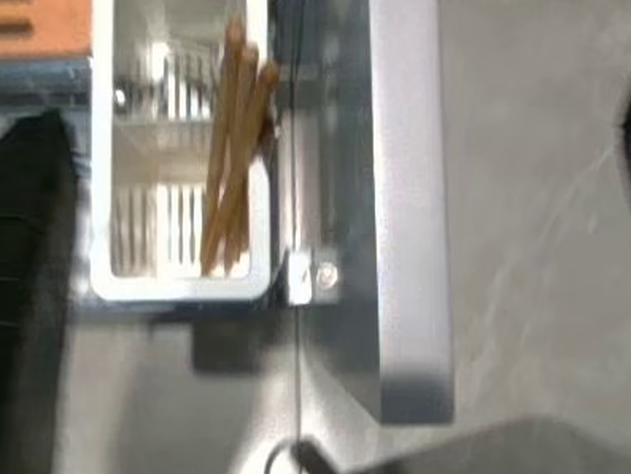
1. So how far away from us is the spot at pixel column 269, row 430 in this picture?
0.999 m
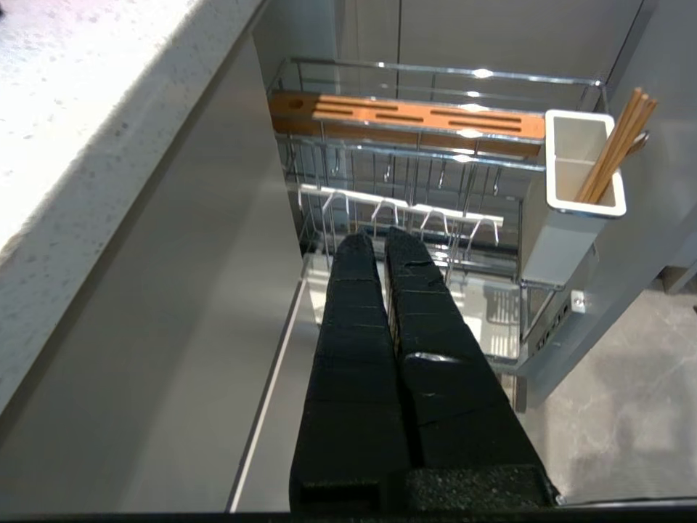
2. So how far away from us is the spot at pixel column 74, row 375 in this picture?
0.216 m
